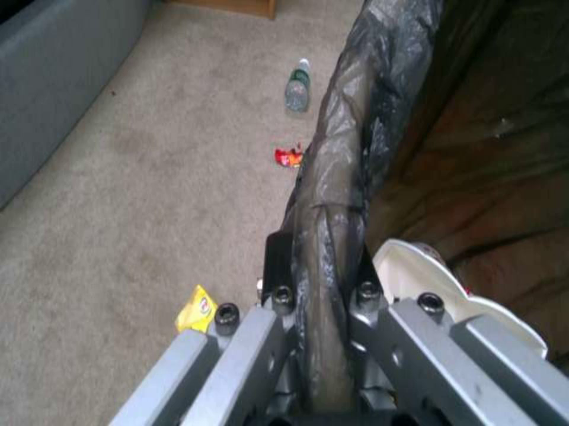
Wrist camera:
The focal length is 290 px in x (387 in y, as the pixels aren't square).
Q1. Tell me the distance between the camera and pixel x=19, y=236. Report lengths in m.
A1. I'd estimate 0.53 metres.

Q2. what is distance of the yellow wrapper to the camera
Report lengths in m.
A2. Looks like 0.47 metres.

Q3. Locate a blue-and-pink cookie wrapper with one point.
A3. This photo doesn't show any blue-and-pink cookie wrapper.

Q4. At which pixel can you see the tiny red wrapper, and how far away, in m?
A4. x=289, y=156, 0.71 metres

